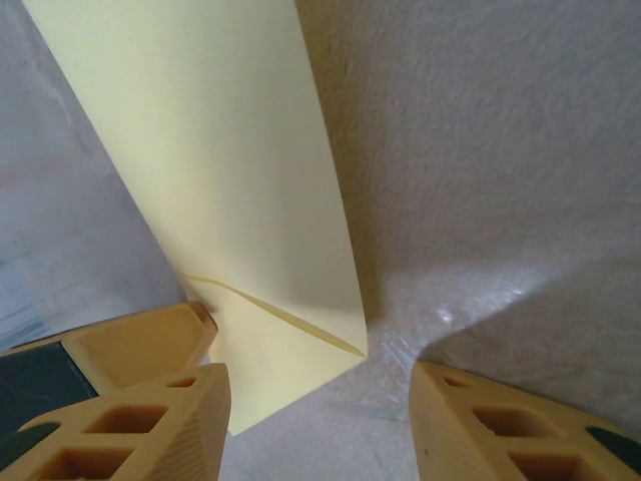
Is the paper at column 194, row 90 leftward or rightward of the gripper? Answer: left
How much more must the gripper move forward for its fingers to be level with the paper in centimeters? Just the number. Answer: 3.5
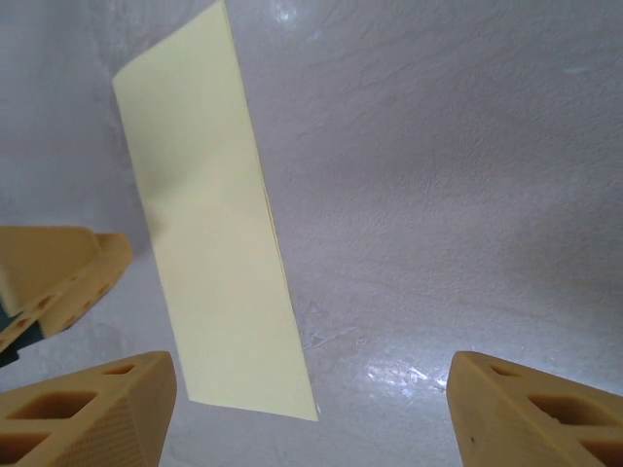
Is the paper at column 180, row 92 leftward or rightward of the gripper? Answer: left
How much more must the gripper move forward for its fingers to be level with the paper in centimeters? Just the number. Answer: 14.0
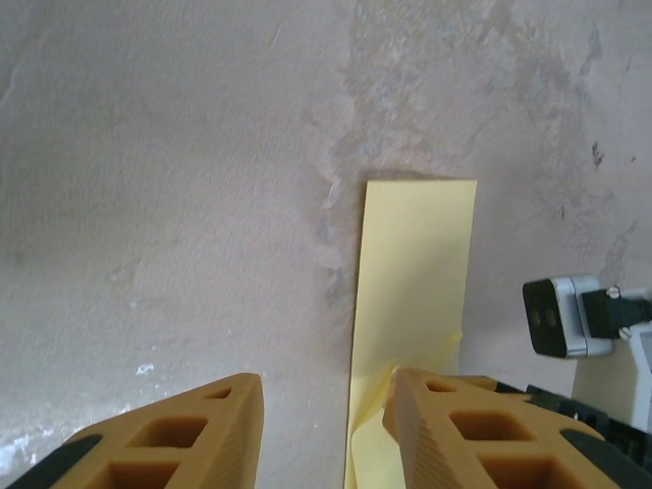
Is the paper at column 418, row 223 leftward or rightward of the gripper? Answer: right
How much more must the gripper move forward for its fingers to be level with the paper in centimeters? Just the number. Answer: 12.9
